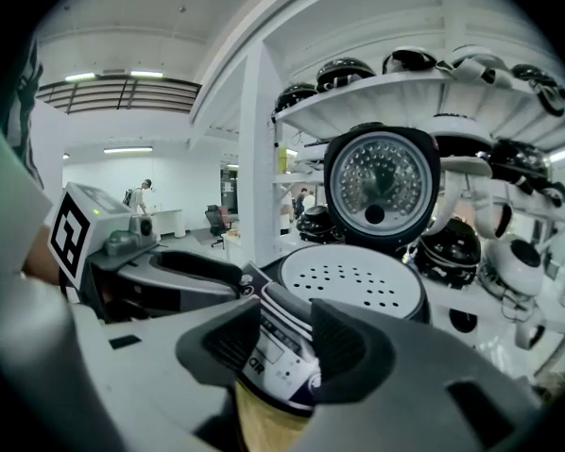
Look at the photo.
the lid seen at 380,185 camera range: 0.28m
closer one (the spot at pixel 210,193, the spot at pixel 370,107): the spot at pixel 370,107
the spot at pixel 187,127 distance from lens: 2.42m
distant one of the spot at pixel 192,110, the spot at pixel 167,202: the spot at pixel 167,202
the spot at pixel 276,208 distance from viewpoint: 1.01m
